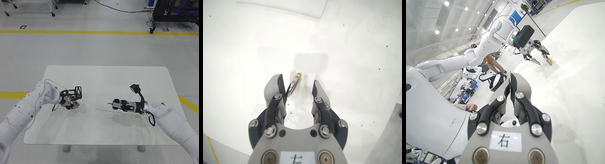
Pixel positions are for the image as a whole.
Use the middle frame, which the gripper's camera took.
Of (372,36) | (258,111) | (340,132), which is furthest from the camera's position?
(258,111)

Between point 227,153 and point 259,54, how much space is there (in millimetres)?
438

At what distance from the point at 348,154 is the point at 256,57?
0.381m

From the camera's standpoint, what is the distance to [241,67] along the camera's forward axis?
0.178 metres

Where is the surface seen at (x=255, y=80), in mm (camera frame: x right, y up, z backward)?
(-109, 4, -182)

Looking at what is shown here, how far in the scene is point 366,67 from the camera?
6.06 inches

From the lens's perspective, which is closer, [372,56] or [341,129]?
[341,129]

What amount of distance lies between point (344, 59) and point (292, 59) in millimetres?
110

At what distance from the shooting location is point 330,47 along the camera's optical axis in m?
0.152

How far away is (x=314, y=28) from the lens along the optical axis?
5.75 inches

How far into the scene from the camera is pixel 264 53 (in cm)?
16.6

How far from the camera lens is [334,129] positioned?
0.233 ft

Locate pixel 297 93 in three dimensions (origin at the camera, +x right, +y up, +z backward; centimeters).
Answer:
(-0.4, -2.7, -17.9)

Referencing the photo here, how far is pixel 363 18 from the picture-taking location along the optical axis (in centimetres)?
13.4

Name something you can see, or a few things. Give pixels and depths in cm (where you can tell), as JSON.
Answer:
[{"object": "brass lock", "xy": [294, 82]}, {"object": "white table", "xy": [350, 46], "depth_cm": 14.8}]

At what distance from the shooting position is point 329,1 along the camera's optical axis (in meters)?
0.133

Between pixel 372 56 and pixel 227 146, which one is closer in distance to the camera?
pixel 372 56

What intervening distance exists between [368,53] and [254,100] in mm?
291
